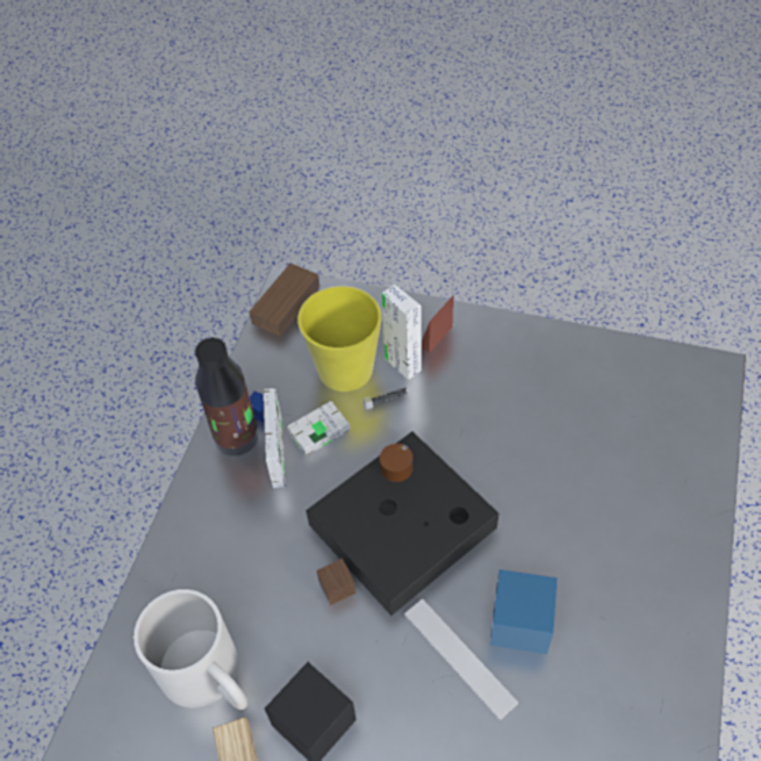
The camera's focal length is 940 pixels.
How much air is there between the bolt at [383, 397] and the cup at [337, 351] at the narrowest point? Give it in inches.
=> 0.7
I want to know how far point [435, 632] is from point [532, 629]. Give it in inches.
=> 3.8
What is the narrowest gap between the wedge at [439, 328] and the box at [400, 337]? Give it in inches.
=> 0.8
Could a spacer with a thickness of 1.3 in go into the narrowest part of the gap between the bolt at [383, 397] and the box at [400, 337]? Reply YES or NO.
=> NO
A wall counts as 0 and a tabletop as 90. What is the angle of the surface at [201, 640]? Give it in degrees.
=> 90
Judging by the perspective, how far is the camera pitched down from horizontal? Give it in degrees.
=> 54
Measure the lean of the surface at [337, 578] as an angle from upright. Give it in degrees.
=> 90
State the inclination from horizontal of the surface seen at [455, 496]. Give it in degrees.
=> 0
